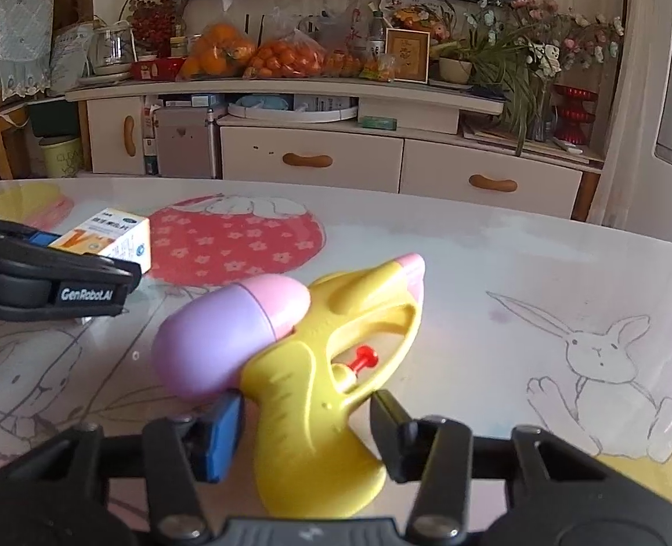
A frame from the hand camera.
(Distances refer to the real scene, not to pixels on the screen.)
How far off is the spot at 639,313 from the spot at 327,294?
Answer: approx. 0.217 m
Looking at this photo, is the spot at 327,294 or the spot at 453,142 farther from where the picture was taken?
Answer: the spot at 453,142
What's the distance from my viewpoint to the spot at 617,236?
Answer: approx. 0.326 m
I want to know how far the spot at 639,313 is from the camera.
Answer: approx. 0.233 m
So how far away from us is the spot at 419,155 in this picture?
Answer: approx. 1.121 m
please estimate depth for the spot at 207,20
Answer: approx. 1.266 m
